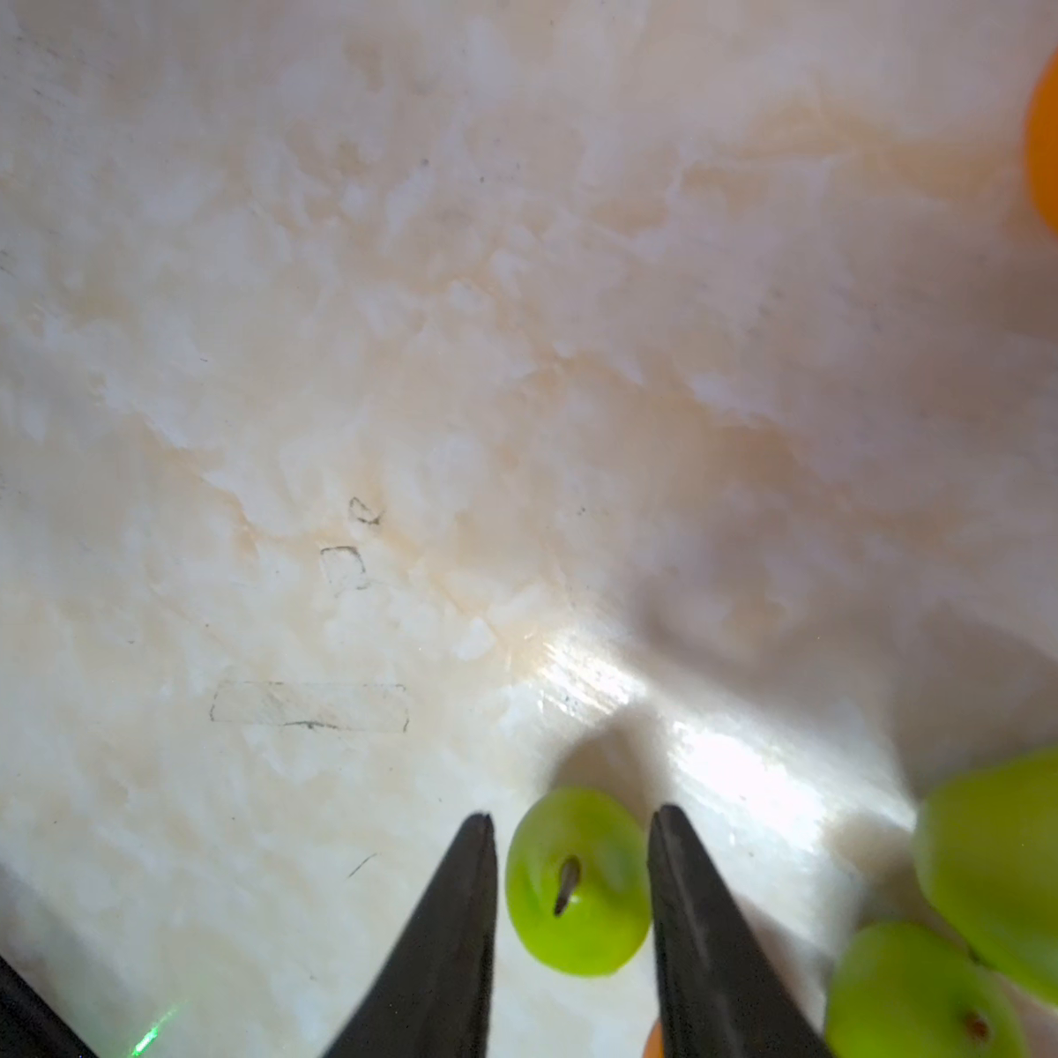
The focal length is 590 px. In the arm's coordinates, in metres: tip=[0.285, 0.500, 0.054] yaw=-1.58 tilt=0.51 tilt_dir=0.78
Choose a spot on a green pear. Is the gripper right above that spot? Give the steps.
Green pear: pixel (1039, 835)
Going straight down, the gripper lands at: (629, 734)
Error right in the picture: about 0.067 m
Error up in the picture: about 0.007 m (measured in the arm's xy plane; from this camera angle, the point appears below the landing spot)
Picture right, in the arm's axes = (cos(yaw), sin(yaw)) = (cos(-1.58), sin(-1.58)) = (-0.009, -1.000)
Picture up, in the arm's axes = (-sin(yaw), cos(yaw)) = (1.000, -0.009)
Move = error right * picture right + error up * picture up = 0.067 * (-0.009, -1.000) + 0.007 * (1.000, -0.009) = (0.006, -0.067) m
New position = tip + move = (0.285, 0.500) + (0.006, -0.067) = (0.291, 0.433) m
Distance to move = sqrt(0.006^2 + (-0.067)^2) = 0.067 m
Lined up (within 0.02 m)? 0.067 >= 0.02, so no
